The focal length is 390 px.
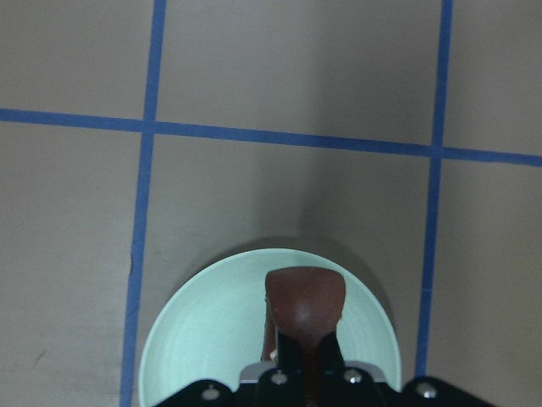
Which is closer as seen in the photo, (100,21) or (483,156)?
(100,21)

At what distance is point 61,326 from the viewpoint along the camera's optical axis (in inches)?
12.20

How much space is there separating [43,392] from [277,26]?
34.9 cm

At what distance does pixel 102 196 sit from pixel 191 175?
7.3 cm

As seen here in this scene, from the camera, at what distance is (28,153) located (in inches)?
12.16

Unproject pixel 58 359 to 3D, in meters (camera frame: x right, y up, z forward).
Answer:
(-0.171, -0.124, 0.309)

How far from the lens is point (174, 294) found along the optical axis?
290 mm

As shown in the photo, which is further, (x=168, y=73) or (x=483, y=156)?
(x=483, y=156)

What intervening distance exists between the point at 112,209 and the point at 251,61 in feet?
0.539

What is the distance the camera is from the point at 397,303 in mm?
331

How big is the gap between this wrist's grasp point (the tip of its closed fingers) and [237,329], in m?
0.166

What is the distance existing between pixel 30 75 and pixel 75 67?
0.116 ft

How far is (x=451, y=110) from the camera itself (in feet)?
1.101

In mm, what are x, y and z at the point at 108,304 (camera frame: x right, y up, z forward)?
(-132, -81, 313)

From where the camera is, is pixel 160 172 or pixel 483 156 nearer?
pixel 160 172

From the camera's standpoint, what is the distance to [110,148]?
1.029 feet

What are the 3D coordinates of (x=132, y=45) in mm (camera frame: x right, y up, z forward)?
(-115, 127, 315)

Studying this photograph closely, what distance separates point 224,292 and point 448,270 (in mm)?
190

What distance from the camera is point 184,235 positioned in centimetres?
31.8

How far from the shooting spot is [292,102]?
0.325m

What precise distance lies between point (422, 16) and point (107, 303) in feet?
1.158

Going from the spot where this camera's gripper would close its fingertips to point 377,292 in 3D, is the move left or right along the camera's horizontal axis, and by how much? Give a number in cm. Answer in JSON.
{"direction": "right", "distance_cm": 7.5}

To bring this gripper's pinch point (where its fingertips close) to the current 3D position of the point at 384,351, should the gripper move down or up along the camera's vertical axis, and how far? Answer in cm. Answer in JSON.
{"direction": "down", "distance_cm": 5.9}

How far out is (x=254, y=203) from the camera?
12.69 inches

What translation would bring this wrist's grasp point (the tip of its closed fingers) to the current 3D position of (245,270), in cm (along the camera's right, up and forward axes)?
(-3.5, 0.6, 14.8)
